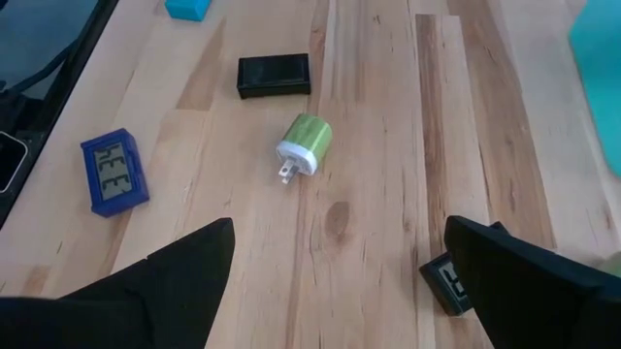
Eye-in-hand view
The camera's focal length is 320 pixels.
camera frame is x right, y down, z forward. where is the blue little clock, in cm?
(-15.4, -0.3, 23.8)
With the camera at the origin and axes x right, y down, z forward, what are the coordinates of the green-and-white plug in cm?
(-1.0, -2.2, 22.3)
